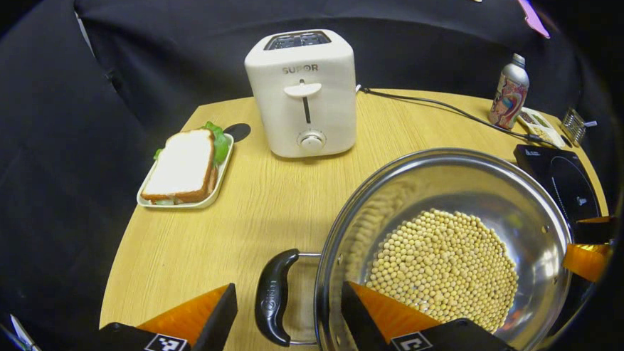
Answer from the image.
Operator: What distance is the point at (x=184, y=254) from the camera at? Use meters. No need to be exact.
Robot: 0.19
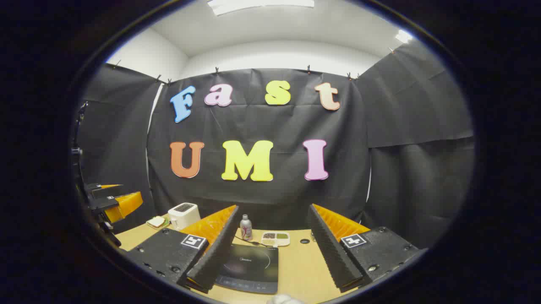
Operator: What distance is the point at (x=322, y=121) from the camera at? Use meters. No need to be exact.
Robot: 0.94
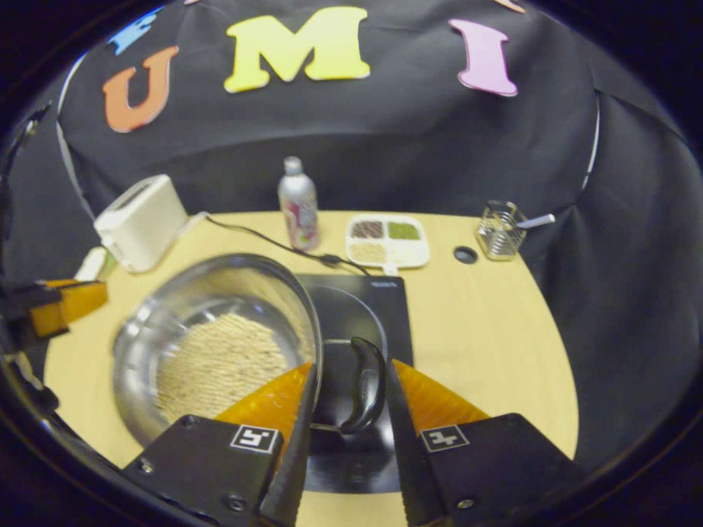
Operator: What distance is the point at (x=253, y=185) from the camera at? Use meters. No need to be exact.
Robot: 0.62
